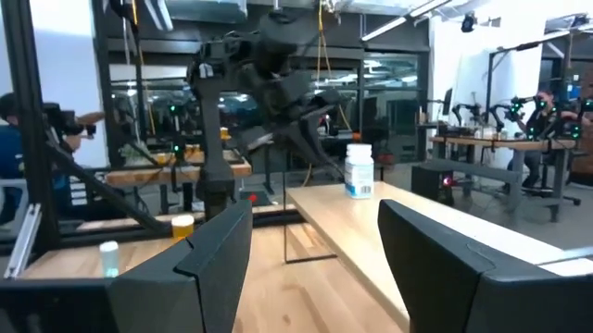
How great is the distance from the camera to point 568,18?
151.91 inches

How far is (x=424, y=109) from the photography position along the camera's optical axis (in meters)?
4.60

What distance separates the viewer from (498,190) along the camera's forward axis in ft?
11.16

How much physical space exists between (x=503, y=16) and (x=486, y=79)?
2.816 feet

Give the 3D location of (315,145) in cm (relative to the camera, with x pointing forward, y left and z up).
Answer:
(45.6, -3.2, 3.1)

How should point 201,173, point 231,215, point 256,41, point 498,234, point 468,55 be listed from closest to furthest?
point 231,215, point 498,234, point 256,41, point 201,173, point 468,55

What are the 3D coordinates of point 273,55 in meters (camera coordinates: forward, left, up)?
(0.438, 0.030, 0.161)

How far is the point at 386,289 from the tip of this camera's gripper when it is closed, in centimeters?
14.9

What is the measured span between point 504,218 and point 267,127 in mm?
3293

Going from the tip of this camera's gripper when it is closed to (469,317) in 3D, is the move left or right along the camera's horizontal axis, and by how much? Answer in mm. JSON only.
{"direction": "right", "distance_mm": 26}

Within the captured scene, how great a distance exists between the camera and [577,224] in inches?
107.12

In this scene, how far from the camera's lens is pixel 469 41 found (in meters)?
4.31

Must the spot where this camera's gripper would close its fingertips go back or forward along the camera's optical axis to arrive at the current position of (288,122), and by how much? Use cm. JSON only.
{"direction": "forward", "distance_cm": 34.2}

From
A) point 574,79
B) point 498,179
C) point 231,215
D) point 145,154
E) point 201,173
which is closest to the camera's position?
point 231,215

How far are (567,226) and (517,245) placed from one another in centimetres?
330.0

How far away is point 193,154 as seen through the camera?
2.02 m

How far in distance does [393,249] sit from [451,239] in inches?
0.93

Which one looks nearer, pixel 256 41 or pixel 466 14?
pixel 256 41

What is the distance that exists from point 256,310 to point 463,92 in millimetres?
4806

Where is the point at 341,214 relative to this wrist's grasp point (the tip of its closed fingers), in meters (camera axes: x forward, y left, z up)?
(0.297, -0.052, -0.045)

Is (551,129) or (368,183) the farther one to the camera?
(551,129)

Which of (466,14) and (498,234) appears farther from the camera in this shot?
(466,14)

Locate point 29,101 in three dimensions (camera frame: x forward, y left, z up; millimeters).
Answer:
(596, 527, 130)

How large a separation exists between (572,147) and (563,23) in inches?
80.41

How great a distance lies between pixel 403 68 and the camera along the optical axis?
15.109 ft

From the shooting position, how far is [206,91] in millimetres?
703

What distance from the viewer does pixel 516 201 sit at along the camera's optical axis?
2.90m
